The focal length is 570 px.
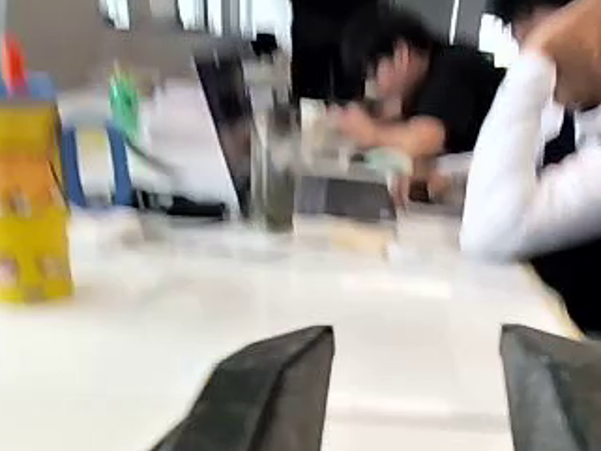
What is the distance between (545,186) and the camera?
79.0 cm

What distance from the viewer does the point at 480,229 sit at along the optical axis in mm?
782

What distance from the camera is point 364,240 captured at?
854mm

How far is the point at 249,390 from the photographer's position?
0.070m

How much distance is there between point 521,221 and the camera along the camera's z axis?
772 millimetres

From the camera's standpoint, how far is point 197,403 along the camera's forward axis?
2.68 inches

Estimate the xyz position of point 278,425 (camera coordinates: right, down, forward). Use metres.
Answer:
(-0.003, 0.024, 0.067)

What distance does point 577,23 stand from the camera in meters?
0.825

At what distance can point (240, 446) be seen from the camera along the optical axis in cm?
6.1

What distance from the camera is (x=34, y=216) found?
507 mm

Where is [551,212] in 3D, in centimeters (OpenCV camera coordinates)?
(35.2, -2.2, 77.2)
